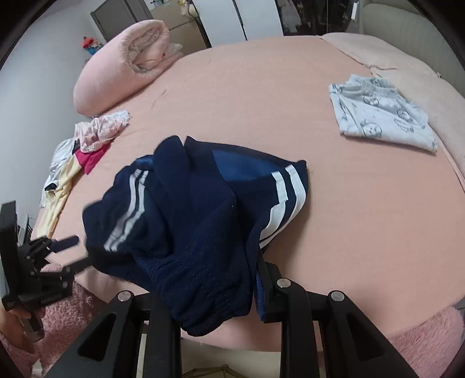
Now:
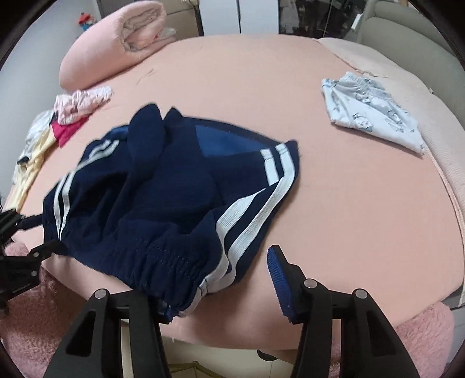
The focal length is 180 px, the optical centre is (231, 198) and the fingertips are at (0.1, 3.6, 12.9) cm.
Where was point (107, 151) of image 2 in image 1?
[140, 180]
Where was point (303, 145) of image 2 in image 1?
[313, 161]
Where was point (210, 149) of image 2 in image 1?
[229, 173]
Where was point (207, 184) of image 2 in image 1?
[233, 208]
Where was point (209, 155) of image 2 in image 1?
[228, 179]
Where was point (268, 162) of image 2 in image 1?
[279, 184]
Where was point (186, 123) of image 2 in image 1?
[203, 150]
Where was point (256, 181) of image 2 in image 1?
[269, 204]
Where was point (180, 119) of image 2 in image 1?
[197, 146]
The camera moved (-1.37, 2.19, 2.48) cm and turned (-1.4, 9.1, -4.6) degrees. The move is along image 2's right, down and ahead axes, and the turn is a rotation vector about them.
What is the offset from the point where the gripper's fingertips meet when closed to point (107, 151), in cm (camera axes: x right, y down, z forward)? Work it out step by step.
In image 1: (140, 180)
Lens distortion: too large to triangulate
Depth by eye ≈ 20.9 cm
Right of the camera ≈ -18.0 cm
Down from the camera ≈ -6.9 cm
From the fingertips = (right, down, depth) - fingertips = (-18.0, -6.9, 20.9) - (0.1, 3.6, 12.9) = (-18.1, -10.5, 8.0) cm
If I closed now, would that point be between the fingertips? no
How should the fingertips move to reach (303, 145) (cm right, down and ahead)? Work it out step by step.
In image 1: (313, 161)
Lens distortion: too large to triangulate
Depth by eye ≈ 22.2 cm
Right of the camera ≈ 9.7 cm
Down from the camera ≈ -7.2 cm
From the fingertips = (right, down, depth) - fingertips = (9.7, -7.2, 22.2) - (0.1, 3.6, 12.9) = (9.6, -10.8, 9.3) cm
If I closed now, would that point be between the fingertips? no
